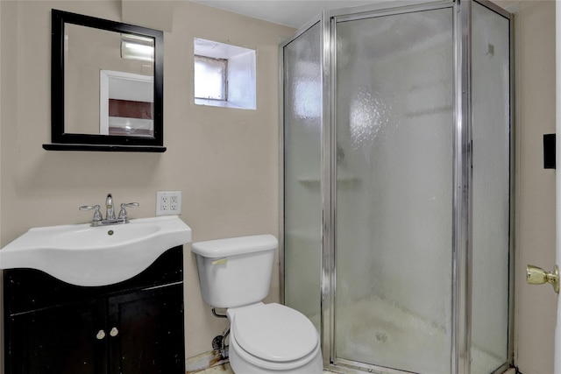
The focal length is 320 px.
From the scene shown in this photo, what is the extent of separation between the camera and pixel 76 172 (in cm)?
153

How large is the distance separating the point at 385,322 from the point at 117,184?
1.57 meters

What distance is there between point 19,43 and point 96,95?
1.13ft

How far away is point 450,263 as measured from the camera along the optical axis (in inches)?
60.0

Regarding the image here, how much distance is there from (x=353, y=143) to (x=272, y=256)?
0.78m

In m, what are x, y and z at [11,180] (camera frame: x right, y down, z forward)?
(-1.15, -0.03, 1.37)

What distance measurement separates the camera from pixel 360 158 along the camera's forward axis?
67.1 inches

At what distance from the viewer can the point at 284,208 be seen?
207 centimetres

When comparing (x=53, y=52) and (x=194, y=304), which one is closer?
(x=53, y=52)

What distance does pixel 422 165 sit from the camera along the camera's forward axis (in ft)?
5.26

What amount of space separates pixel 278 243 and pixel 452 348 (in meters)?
1.05

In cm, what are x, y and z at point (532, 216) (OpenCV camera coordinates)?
(126, 15, 160)

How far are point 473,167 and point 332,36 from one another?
957 mm

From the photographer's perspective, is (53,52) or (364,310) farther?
(364,310)

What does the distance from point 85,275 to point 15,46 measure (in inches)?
40.7

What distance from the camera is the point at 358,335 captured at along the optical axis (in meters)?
1.77

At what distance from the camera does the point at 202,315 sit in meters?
1.86

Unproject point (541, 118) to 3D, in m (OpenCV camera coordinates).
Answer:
(1.26, -0.33, 1.55)

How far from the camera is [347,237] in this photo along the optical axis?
1.76m

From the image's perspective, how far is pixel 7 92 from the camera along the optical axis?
1.32 m

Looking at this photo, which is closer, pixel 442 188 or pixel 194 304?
pixel 442 188
